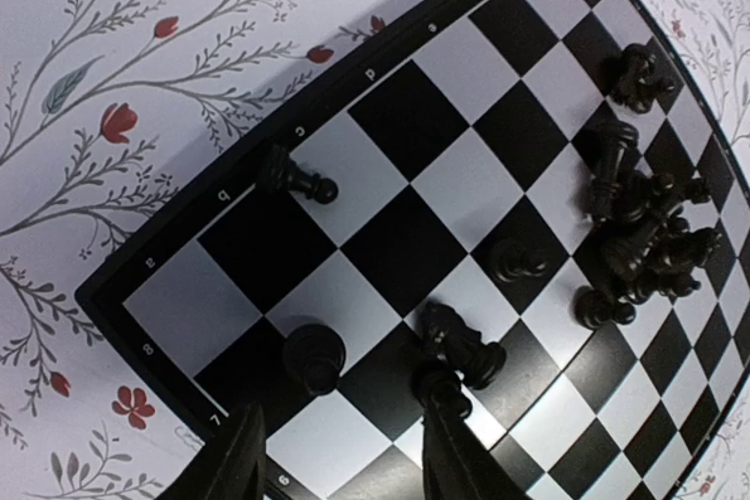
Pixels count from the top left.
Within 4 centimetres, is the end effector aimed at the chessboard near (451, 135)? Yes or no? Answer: No.
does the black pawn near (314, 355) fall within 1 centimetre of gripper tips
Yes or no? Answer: No.
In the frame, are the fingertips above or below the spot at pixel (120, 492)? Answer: Above.
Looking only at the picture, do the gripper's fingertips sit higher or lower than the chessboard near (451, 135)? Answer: Lower.
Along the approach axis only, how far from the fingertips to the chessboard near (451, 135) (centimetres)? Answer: About 7.8 centimetres.
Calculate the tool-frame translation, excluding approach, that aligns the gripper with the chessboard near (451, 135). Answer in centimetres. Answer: 3.7 centimetres right, 4.7 centimetres up.
